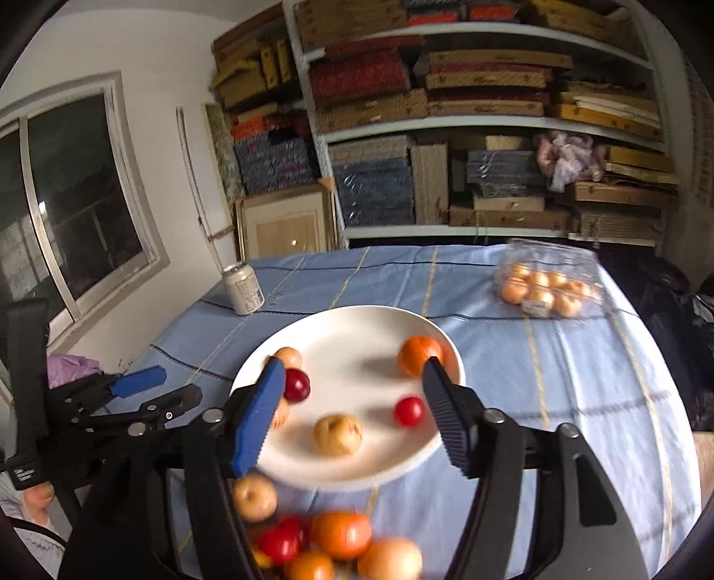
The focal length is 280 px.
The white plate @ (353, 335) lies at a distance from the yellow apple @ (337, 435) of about 17.8 centimeters.
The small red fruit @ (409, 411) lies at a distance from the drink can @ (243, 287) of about 36.4 centimeters.
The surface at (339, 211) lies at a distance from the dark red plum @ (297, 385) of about 123.0 centimeters.
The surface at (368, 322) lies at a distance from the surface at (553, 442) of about 32.8 centimeters.
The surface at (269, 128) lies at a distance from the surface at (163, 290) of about 109.7 centimeters.
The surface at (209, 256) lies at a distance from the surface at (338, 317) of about 135.9 centimeters.
